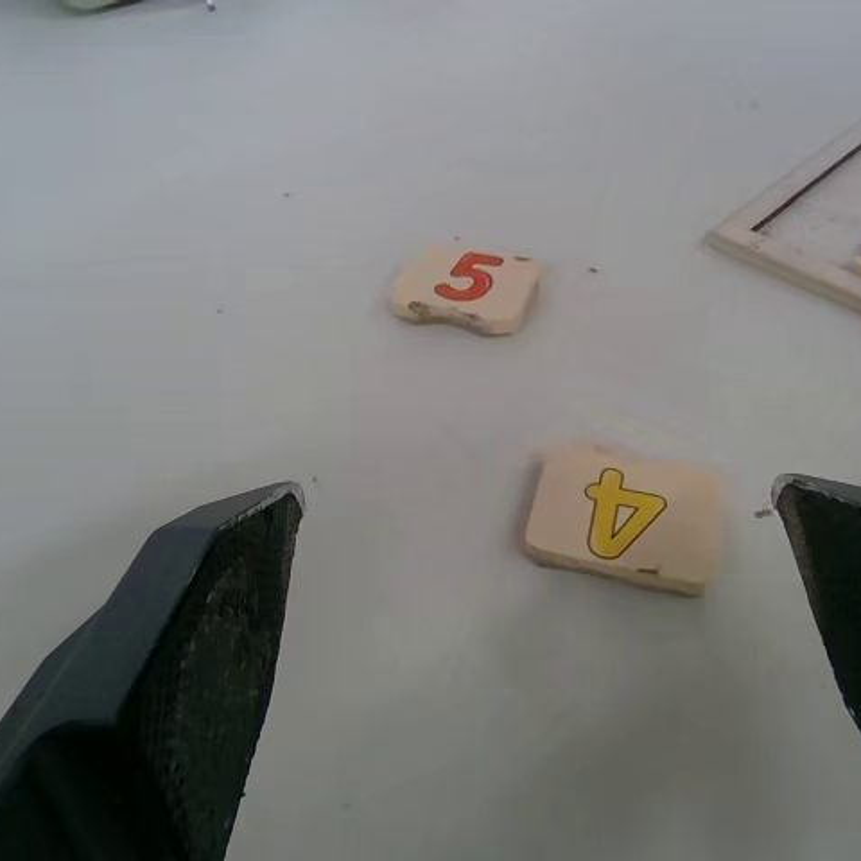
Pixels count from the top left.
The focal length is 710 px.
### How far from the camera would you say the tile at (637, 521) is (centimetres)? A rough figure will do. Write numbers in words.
Thirteen centimetres.

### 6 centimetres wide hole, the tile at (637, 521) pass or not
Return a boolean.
True

